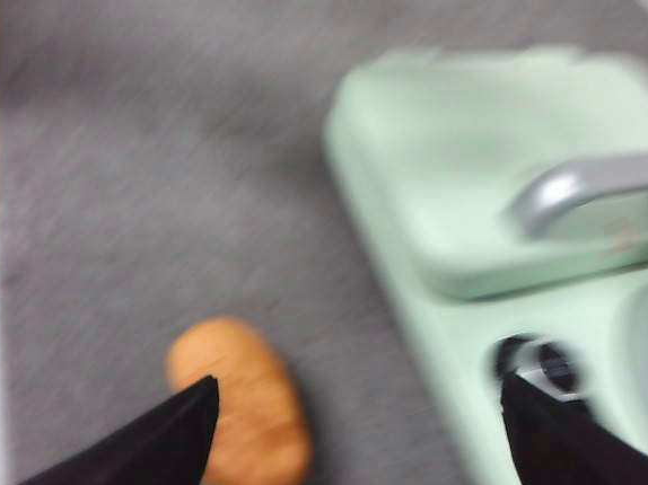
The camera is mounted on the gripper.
**Question:** how far is the orange-brown wrinkled potato located at (259, 459) away from the gripper tips
(in cm) Answer in JSON.
**Answer:** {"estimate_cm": 13.0}

